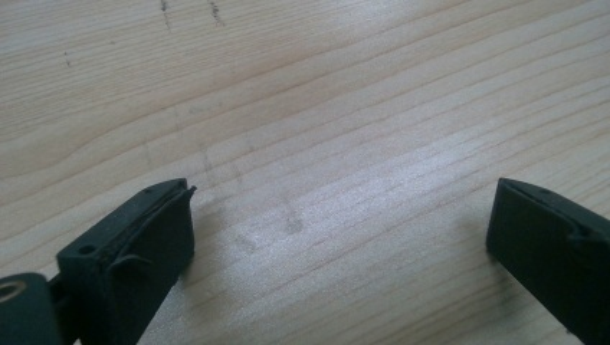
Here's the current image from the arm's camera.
Input: What is the range offset of the point at (242,101) behind the point at (180,207)? I need it in inches. A rough figure will do. Reply in plain English.
Output: Estimated 2 inches.
Input: What distance is there between the point at (564,124) and the point at (242,101)? I need it in inches. A rough figure will do. Reply in plain English.
Output: Straight line: 5 inches.
Input: Tell me the distance between the camera and the point at (29,128). I need it in inches. A rough figure will do. Reply in plain English.
Output: 5 inches, roughly.
Input: How far apart, point to point, are the point at (439,95) and the point at (29,128)? I need it in inches. A rough figure will do. Reply in plain English.
Output: It's about 6 inches.
Input: Estimate the camera's range to the point at (564,124). I need it in inches. A rough figure will do. Reply in plain English.
Output: It's about 5 inches away.
